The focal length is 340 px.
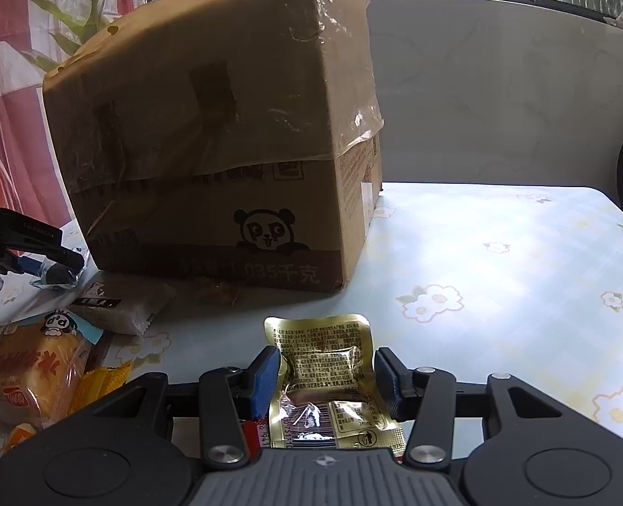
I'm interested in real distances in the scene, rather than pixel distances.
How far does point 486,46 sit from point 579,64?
47.2 cm

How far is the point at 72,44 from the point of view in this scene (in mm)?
527

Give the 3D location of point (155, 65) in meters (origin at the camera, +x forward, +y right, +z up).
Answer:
(0.190, -0.106, 0.127)

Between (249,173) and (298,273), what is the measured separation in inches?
3.08

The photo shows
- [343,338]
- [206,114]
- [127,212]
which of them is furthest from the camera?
[127,212]

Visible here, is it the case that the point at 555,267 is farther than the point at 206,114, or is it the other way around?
the point at 555,267

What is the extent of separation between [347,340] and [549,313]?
0.145 m

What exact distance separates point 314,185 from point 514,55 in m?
1.467

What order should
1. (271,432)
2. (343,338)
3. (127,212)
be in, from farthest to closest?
(127,212) > (343,338) > (271,432)

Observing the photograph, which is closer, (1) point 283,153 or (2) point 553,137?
(1) point 283,153

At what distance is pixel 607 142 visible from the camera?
1124 millimetres

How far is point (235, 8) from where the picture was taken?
15.8cm

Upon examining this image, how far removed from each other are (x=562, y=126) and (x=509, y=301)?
1527 millimetres

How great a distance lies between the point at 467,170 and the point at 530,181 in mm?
331

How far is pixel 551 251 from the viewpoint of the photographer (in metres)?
0.247

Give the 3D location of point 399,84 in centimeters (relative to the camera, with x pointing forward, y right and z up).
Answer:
(129.2, 36.2, 71.5)

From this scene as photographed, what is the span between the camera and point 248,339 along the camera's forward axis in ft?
0.709

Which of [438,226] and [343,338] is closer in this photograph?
[343,338]

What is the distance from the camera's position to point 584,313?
0.579 ft

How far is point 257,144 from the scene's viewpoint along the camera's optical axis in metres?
0.202

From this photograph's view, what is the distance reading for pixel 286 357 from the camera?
14.5cm

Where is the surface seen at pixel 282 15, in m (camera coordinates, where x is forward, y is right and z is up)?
(0.156, -0.017, 0.130)

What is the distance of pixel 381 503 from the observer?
1.66 inches
